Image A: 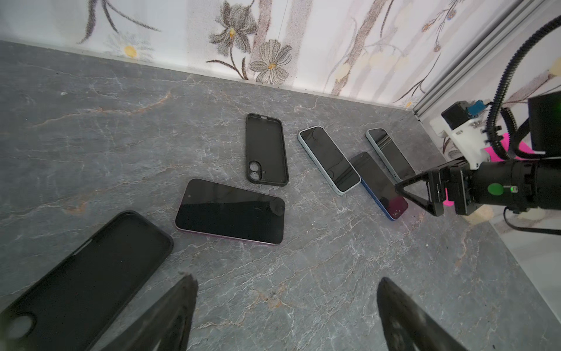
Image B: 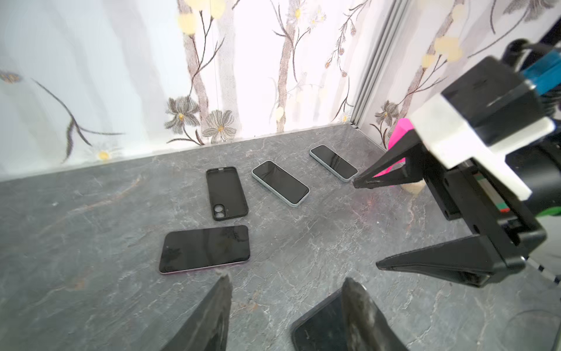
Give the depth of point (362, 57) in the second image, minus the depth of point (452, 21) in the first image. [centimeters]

21.9

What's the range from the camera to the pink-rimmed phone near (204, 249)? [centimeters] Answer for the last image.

34.8

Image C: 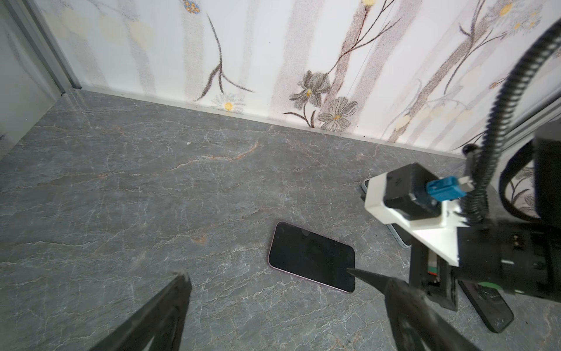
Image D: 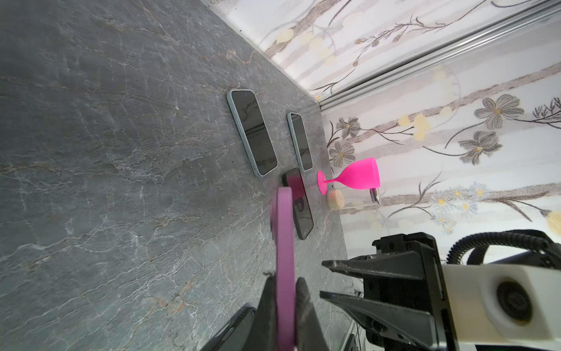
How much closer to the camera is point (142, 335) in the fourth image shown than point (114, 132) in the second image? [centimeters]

29.4

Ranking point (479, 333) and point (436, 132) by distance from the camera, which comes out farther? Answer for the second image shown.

point (479, 333)

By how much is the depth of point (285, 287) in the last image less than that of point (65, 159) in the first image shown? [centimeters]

17.1

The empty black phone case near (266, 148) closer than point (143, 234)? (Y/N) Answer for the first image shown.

N

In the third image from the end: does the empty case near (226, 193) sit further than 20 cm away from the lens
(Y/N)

Y

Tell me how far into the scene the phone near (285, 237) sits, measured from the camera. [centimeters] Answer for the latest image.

8.4

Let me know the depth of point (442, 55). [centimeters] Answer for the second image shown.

59.3

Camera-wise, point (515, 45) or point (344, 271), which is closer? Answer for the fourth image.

point (344, 271)

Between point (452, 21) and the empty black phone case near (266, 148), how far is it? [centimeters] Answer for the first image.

60.1

